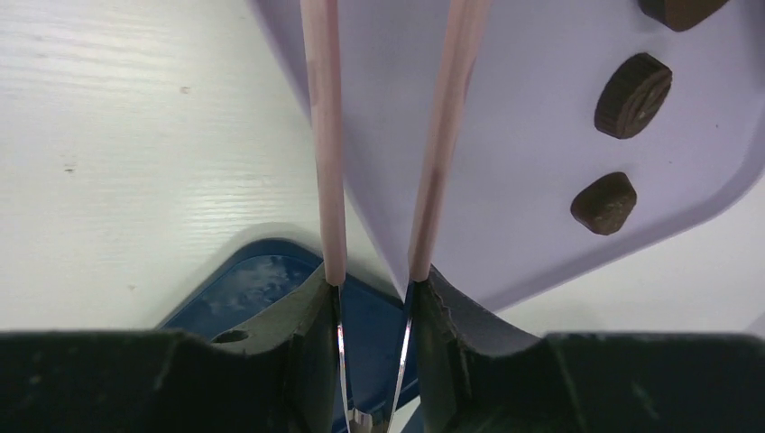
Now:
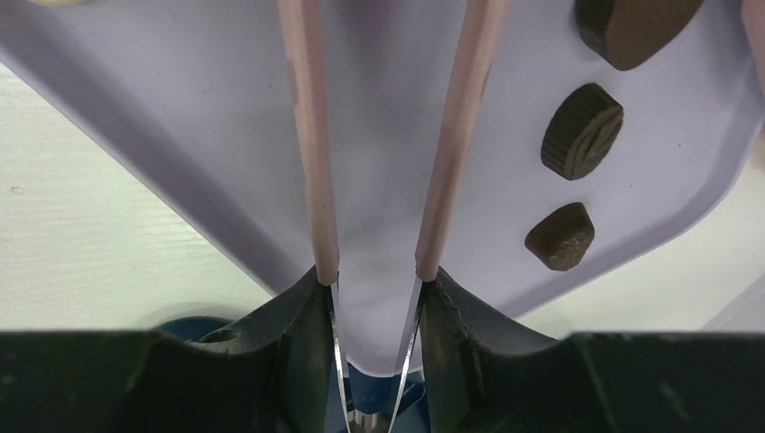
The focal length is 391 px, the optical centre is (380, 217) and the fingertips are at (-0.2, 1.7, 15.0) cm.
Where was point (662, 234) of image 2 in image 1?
[699, 215]
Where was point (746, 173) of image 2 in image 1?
out of view
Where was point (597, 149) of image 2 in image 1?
[647, 109]
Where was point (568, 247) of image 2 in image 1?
[613, 210]
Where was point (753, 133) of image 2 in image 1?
out of view
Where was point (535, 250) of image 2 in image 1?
[579, 215]
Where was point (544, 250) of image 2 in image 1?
[589, 214]
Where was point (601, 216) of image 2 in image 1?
[642, 190]
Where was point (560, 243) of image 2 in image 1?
[605, 205]
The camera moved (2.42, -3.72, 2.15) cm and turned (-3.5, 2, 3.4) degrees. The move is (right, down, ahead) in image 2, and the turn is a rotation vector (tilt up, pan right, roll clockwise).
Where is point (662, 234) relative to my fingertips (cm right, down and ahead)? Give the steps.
In image 1: (699, 215)
Lens distortion: small
With the camera's turn undone = (699, 215) rotated by (3.5, -2, -3.4) degrees = (677, 173)
Parallax in y = 173 − 234 = -61 px
Pixels from centre = 173 − 217 = -44 px
Depth = (focal length × move down − pixels from centre × move ahead) ÷ parallax = (391 × (-3.72) − (-44) × 2.15) ÷ (-61) = (-1454.52 − (-94.6)) ÷ (-61) = -1359.92 ÷ (-61) = 22.3 cm
Right of the camera ≈ 16.3 cm
Down from the camera ≈ 0.9 cm
From the fingertips = (right, down, depth) − fingertips = (16.3, 0.9, 22.3) − (-0.2, 1.7, 15.0) = (16.5, -0.8, 7.3) cm
Is that point where the fingertips would close? no
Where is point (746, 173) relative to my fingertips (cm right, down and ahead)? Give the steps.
In image 1: out of view, so can't triangulate
Estimated depth ≈ 22.5 cm
Right of the camera ≈ 21.3 cm
Down from the camera ≈ -2.6 cm
From the fingertips = (right, down, depth) − fingertips = (21.3, -2.6, 22.5) − (-0.2, 1.7, 15.0) = (21.5, -4.3, 7.5) cm
Is that point where the fingertips would close? no
